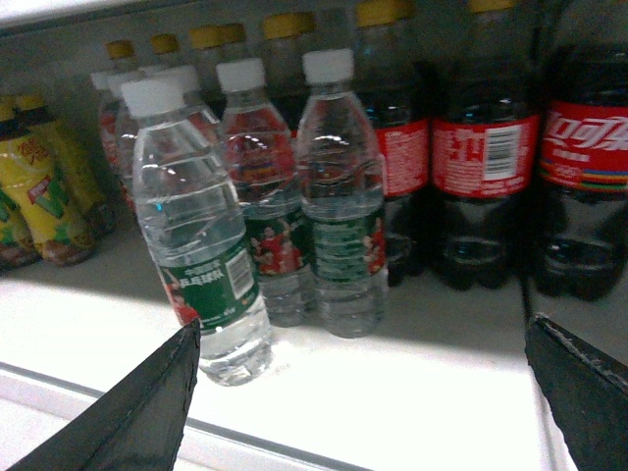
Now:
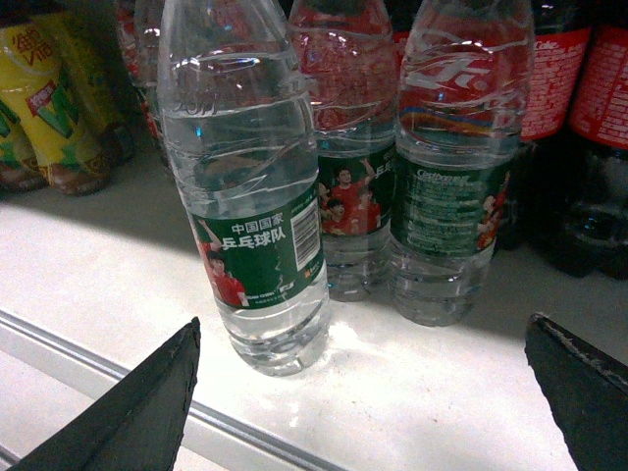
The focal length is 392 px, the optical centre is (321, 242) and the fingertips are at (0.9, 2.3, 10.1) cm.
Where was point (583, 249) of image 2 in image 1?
[462, 269]
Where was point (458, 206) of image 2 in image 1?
[345, 245]
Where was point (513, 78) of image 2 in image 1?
[364, 159]
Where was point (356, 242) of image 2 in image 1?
[286, 279]
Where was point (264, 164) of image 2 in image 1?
[204, 228]
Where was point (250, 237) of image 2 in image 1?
[198, 277]
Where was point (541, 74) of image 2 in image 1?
[396, 151]
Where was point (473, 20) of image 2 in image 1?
[332, 124]
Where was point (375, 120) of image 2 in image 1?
[285, 191]
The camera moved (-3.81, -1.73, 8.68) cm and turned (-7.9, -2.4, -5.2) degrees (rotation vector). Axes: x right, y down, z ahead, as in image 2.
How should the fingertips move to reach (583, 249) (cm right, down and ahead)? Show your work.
Match in image 1: (462, 269)
Lens distortion: small
Without the rotation = (462, 269) rotated by (7.9, 2.4, 5.2) degrees = (480, 229)
Disparity in x = 480 - 583 = -103 px
Pixels from centre = 480 - 321 = 159 px
Depth = (focal length * move right - pixels from centre * move ahead) / disparity = (392 * (-3.81) - 159 * 8.68) / (-103) = (-1493.52 - 1380.12) / (-103) = -2873.64 / (-103) = 27.9 cm
Right of the camera ≈ 18.8 cm
Down from the camera ≈ 0.5 cm
Offset = (right, down, depth) - fingertips = (18.8, 0.5, 27.9) - (0.9, 2.3, 10.1) = (17.9, -1.8, 17.8) cm
Between the fingers? no
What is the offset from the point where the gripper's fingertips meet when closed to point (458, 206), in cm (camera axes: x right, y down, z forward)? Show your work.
Match in image 1: (345, 245)
Lens distortion: small
Without the rotation = (345, 245) rotated by (7.9, 2.4, 5.2) degrees = (364, 194)
Disparity in x = 364 - 458 = -94 px
Pixels from centre = 364 - 321 = 43 px
Depth = (focal length * move right - pixels from centre * move ahead) / disparity = (392 * (-3.81) - 43 * 8.68) / (-94) = (-1493.52 - 373.24) / (-94) = -1866.76 / (-94) = 19.9 cm
Right of the camera = (x - centre x) * depth / focal length = (458 - 321) * 19.9 / 392 = 7.0 cm
Down from the camera = (y - centre y) * depth / focal length = (206 - 242) * 19.9 / 392 = -1.8 cm
Offset = (right, down, depth) - fingertips = (7.0, -1.8, 19.9) - (0.9, 2.3, 10.1) = (6.1, -4.1, 9.8) cm
Between the fingers? no
